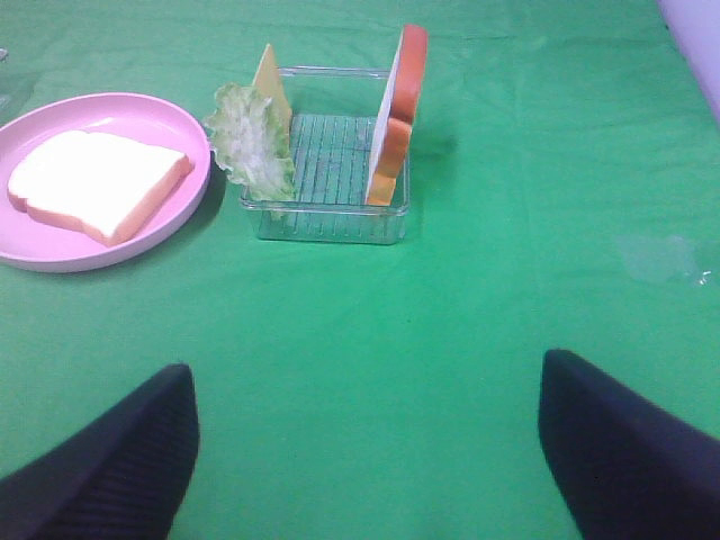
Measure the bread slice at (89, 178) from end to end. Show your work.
Physical size ~ 12.9 cm
Endpoints: (27, 156), (160, 204)
Apparent size = sqrt((160 - 27)**2 + (204 - 156)**2) = 141 px
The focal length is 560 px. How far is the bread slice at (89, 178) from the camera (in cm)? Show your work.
Depth = focal length * physical size / apparent size = 560 * 12.9 / 141 = 51.2 cm
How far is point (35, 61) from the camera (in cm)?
63.4
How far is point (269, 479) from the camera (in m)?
0.343
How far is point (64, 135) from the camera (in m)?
0.513
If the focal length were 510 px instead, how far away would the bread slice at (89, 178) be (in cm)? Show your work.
Depth = focal length * physical size / apparent size = 510 * 12.9 / 141 = 46.7 cm
